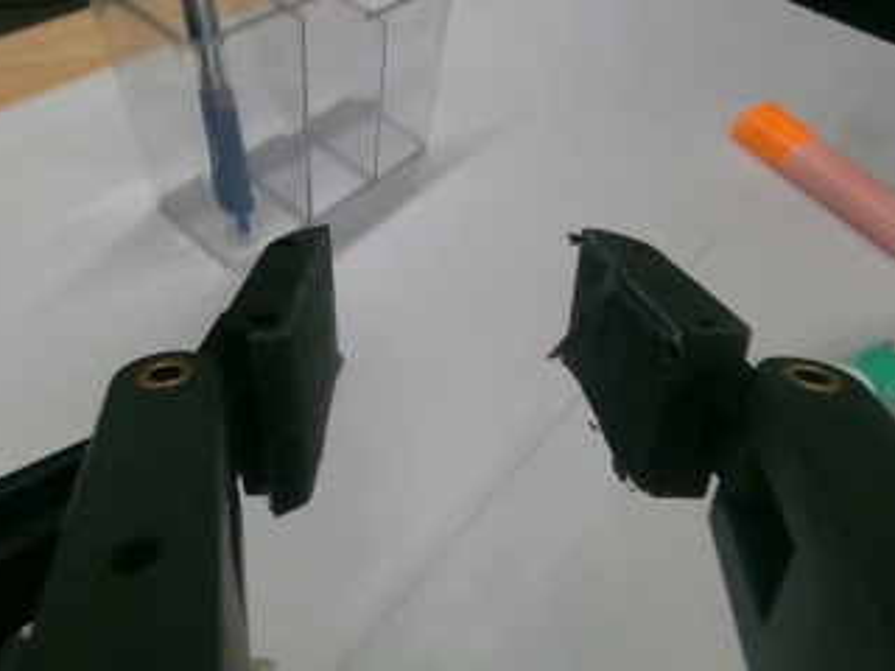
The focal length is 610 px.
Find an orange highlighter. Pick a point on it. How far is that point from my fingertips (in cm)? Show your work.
Where the fingertips would meet: pixel (440, 309), depth ≈ 10.8 cm
Orange highlighter: pixel (893, 222), depth ≈ 29.5 cm
Forward = object depth − fingertip depth = 29.5 − 10.8 = 18.7 cm
Right of the fingertips ≈ 23.0 cm
Down from the fingertips ≈ -5.1 cm
Distance = √(forward² + right² + down²) = √(18.7² + 23.0² + (-5.1)²) = 30.1 cm
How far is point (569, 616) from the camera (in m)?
0.188
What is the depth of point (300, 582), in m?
0.187
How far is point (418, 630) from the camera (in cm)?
18.2
